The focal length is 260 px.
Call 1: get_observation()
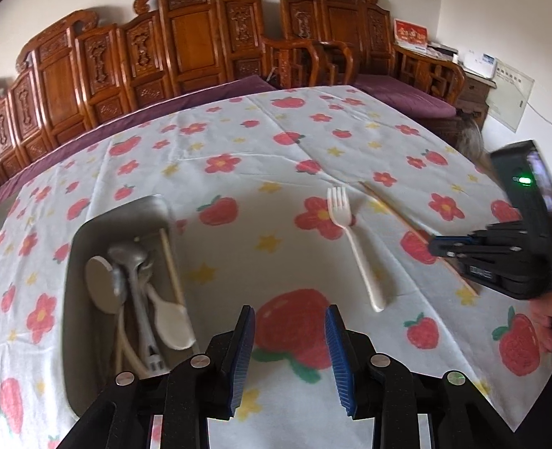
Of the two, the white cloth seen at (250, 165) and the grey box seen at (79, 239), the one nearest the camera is the grey box.
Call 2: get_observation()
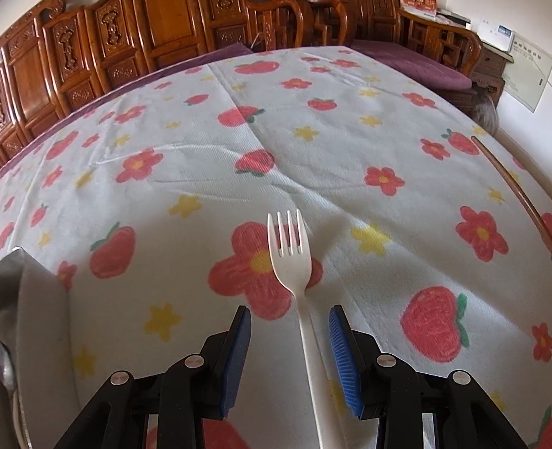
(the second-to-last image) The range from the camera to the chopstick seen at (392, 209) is 29.9 centimetres.
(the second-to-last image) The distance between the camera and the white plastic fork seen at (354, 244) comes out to 26.2 centimetres.
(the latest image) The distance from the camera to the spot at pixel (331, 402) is 10.7 centimetres.
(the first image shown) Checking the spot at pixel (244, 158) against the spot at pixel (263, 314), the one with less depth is the spot at pixel (263, 314).
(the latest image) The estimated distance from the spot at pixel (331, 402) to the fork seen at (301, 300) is 6.1 centimetres.
